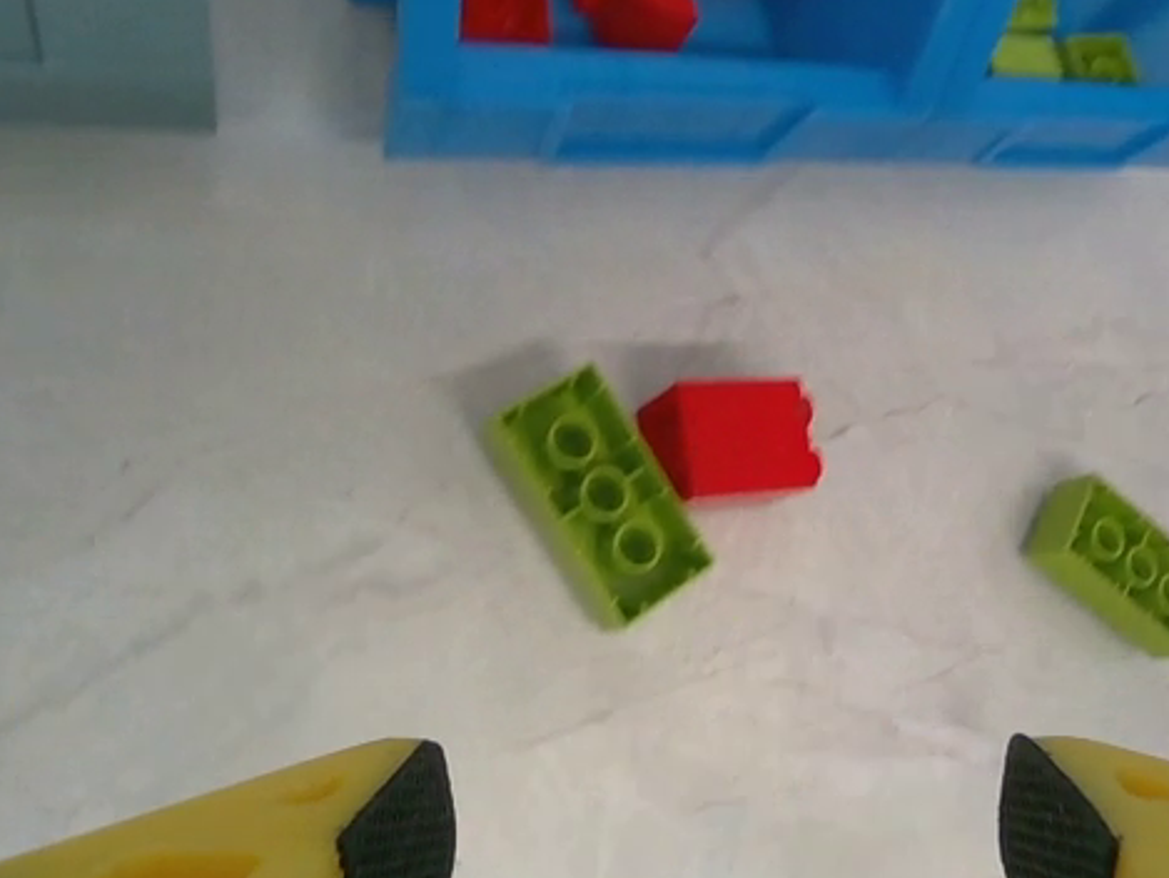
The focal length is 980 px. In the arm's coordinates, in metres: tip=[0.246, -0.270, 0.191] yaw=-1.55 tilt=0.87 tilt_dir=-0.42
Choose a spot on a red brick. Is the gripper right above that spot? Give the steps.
Red brick: pixel (729, 440)
Where the gripper would land: (407, 755)
Gap right in the picture ≈ 0.071 m
Gap up in the picture ≈ 0.080 m
Picture right, in the arm's axes = (cos(yaw), sin(yaw)) = (cos(-1.55), sin(-1.55)) = (0.021, -1.000)
Picture up, in the arm's axes = (-sin(yaw), cos(yaw)) = (1.000, 0.021)
Move = gap right × picture right + gap up × picture up = 0.071 × (0.021, -1.000) + 0.080 × (1.000, 0.021) = (0.081, -0.069) m
New position = tip + move = (0.246, -0.270) + (0.081, -0.069) = (0.327, -0.339) m
Length of the move = √(0.081² + (-0.069)²) = 0.106 m
Lined up (within 0.02 m)? 0.106 ≥ 0.02, so no
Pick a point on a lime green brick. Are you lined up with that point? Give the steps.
Lime green brick: pixel (596, 500)
Where the gripper would land: (407, 755)
Gap right in the picture ≈ 0.040 m
Gap up in the picture ≈ 0.064 m
Picture right, in the arm's axes = (cos(yaw), sin(yaw)) = (cos(-1.55), sin(-1.55)) = (0.021, -1.000)
Picture up, in the arm's axes = (-sin(yaw), cos(yaw)) = (1.000, 0.021)
Move = gap right × picture right + gap up × picture up = 0.040 × (0.021, -1.000) + 0.064 × (1.000, 0.021) = (0.065, -0.039) m
New position = tip + move = (0.246, -0.270) + (0.065, -0.039) = (0.311, -0.309) m
Length of the move = √(0.065² + (-0.039)²) = 0.076 m
Lined up (within 0.02 m)? 0.076 ≥ 0.02, so no
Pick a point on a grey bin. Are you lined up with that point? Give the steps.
Grey bin: pixel (85, 43)
Where the gripper would land: (407, 755)
Gap right in the picture ≈ -0.086 m
Gap up in the picture ≈ 0.139 m
Picture right, in the arm's axes = (cos(yaw), sin(yaw)) = (cos(-1.55), sin(-1.55)) = (0.021, -1.000)
Picture up, in the arm's axes = (-sin(yaw), cos(yaw)) = (1.000, 0.021)
Move = gap right × picture right + gap up × picture up = -0.086 × (0.021, -1.000) + 0.139 × (1.000, 0.021) = (0.137, 0.089) m
New position = tip + move = (0.246, -0.270) + (0.137, 0.089) = (0.383, -0.181) m
Length of the move = √(0.137² + 0.089²) = 0.163 m
Lined up (within 0.02 m)? 0.163 ≥ 0.02, so no
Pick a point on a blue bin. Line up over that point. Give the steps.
Blue bin: pixel (686, 128)
Where the gripper would land: (407, 755)
Gap right in the picture ≈ 0.054 m
Gap up in the picture ≈ 0.167 m
Picture right, in the arm's axes = (cos(yaw), sin(yaw)) = (cos(-1.55), sin(-1.55)) = (0.021, -1.000)
Picture up, in the arm's axes = (-sin(yaw), cos(yaw)) = (1.000, 0.021)
Move = gap right × picture right + gap up × picture up = 0.054 × (0.021, -1.000) + 0.167 × (1.000, 0.021) = (0.168, -0.050) m
New position = tip + move = (0.246, -0.270) + (0.168, -0.050) = (0.414, -0.320) m
Length of the move = √(0.168² + (-0.050)²) = 0.175 m
Lined up already (within 0.02 m)? 0.175 ≥ 0.02, so no
